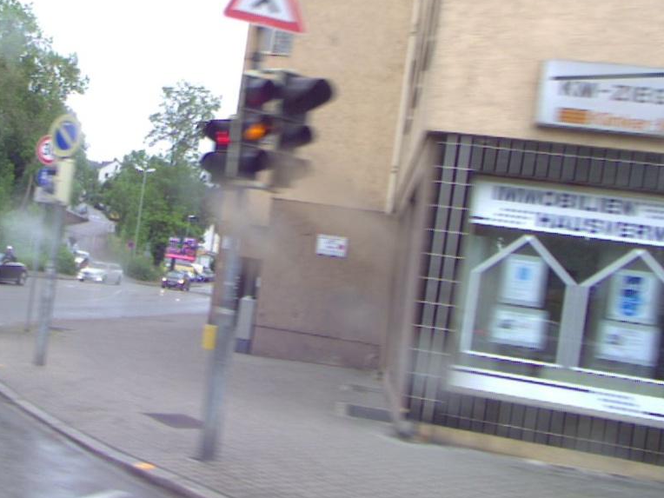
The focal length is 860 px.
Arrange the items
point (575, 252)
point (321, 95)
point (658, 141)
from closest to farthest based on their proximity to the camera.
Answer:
point (321, 95) < point (658, 141) < point (575, 252)

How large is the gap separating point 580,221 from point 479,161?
1219 millimetres

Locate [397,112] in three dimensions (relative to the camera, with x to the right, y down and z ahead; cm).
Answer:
(130, -279, 1911)

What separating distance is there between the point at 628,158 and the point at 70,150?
6.97 metres

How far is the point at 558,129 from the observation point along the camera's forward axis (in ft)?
31.6

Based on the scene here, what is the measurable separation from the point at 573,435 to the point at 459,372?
1.26 meters

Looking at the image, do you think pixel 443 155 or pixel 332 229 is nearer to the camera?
pixel 443 155

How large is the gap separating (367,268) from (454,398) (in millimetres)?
9355

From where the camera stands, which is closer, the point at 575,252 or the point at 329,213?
the point at 575,252

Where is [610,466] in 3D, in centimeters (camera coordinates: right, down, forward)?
(279, 217, 969)

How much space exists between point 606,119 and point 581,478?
350 cm

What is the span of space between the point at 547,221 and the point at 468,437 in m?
2.38

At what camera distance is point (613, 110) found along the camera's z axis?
376 inches

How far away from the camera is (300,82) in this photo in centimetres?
700

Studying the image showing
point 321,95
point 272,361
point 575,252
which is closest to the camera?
point 321,95

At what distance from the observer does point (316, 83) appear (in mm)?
6987

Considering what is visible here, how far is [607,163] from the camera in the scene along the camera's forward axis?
31.9 ft

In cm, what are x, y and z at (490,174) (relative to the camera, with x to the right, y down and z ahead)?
(161, -76, 973)

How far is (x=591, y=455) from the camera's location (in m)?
9.68

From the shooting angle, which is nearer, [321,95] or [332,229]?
[321,95]

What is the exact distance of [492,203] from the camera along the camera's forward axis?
9.97m

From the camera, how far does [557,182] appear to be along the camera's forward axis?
31.9ft

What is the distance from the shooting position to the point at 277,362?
721 inches
